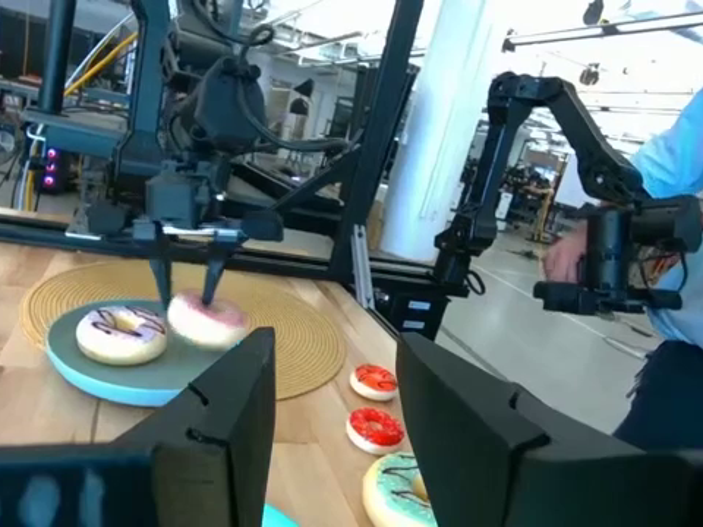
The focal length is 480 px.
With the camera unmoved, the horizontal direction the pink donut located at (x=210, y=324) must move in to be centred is right.
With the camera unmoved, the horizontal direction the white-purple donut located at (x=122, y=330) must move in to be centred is right.
